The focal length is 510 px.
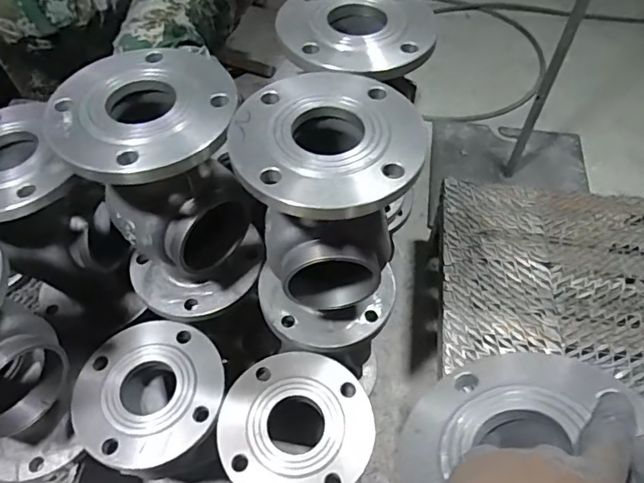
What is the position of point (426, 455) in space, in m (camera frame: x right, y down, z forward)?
(0.076, 0.156, 0.371)

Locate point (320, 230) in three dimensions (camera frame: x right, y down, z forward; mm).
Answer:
(-2, -10, 494)

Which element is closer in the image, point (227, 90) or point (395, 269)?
point (227, 90)

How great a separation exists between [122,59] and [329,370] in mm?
412

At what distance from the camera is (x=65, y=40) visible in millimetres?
1022

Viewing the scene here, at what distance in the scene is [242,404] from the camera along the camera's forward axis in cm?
58.9

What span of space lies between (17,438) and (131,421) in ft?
0.530

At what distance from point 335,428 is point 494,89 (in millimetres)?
1087

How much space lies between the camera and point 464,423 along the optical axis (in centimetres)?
37.5

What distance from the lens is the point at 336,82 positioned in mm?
495

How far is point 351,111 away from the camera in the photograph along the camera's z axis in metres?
0.469

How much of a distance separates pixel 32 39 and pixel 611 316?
112.2 cm

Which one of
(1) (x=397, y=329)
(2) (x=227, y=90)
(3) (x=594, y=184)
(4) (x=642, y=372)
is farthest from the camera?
(3) (x=594, y=184)

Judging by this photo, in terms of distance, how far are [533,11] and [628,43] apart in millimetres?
292

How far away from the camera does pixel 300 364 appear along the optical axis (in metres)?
0.624

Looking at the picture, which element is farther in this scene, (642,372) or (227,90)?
(642,372)

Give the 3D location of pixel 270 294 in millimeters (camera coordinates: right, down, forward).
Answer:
(-65, 67, 648)

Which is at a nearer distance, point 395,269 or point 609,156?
point 395,269

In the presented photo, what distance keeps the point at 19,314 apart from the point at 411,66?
48.6 centimetres

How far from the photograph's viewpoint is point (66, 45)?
1.033 metres

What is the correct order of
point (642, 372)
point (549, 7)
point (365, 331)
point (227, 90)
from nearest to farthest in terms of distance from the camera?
point (227, 90) → point (365, 331) → point (642, 372) → point (549, 7)

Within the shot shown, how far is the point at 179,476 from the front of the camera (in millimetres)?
794

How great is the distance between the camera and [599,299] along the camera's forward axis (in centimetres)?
77.9
